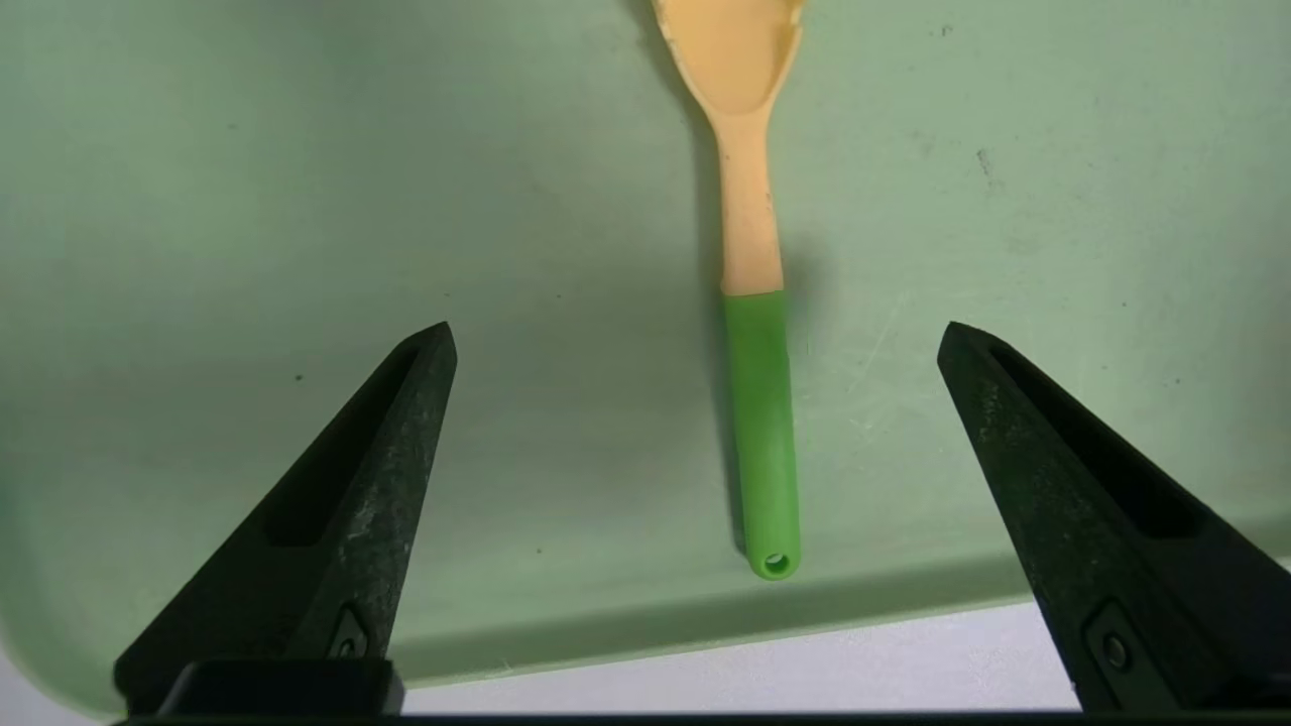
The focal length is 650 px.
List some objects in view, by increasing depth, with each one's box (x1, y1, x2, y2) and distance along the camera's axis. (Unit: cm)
green handled spoon: [655, 0, 804, 580]; 14.9 cm
green tray: [0, 0, 1291, 713]; 16.5 cm

